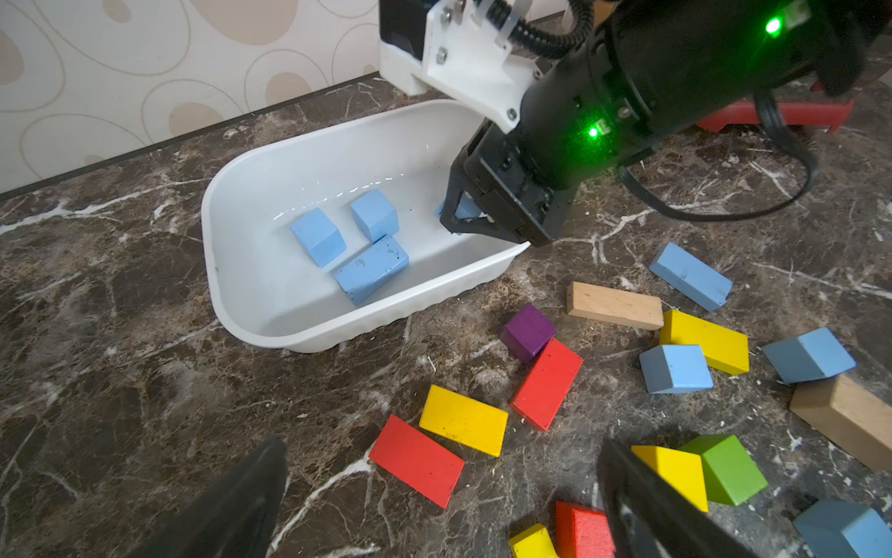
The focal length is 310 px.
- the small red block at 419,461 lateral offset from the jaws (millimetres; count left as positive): 16
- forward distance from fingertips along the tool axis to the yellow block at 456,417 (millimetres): 95
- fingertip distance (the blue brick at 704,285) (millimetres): 294
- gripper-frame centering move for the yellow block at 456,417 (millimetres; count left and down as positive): [-10, 96]
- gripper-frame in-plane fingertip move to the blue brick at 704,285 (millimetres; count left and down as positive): [-230, 41]
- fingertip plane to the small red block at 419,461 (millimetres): 73
